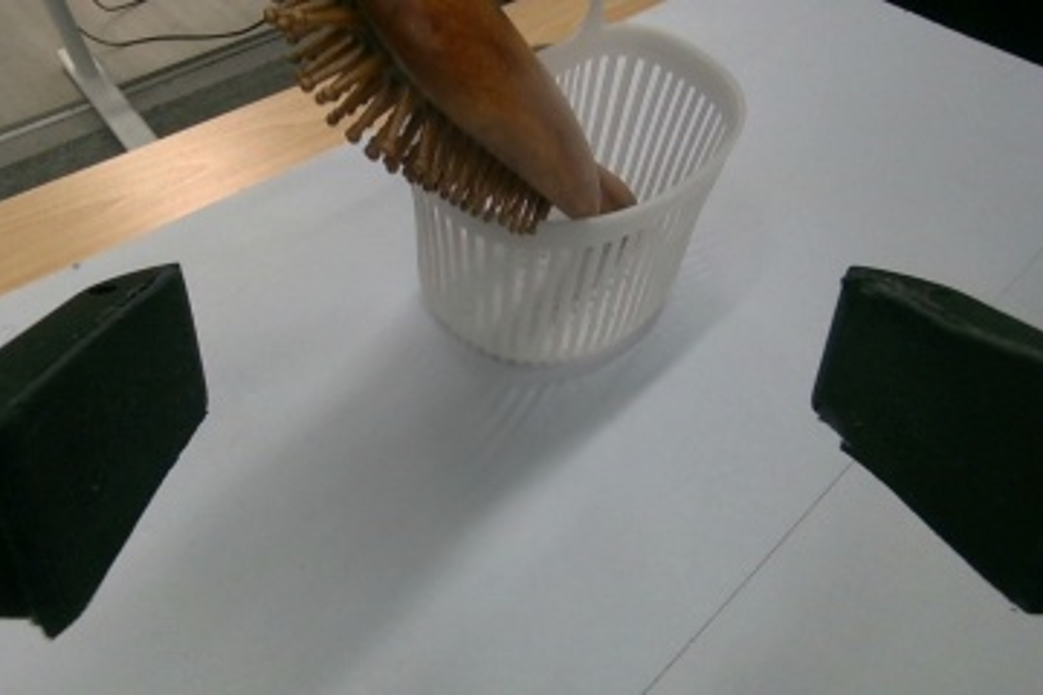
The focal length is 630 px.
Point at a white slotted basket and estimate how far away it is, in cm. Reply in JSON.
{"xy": [549, 296], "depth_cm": 23.4}
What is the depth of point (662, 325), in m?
0.296
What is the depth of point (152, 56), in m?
1.534
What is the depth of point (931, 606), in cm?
22.4
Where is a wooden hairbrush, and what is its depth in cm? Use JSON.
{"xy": [424, 68], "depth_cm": 11.7}
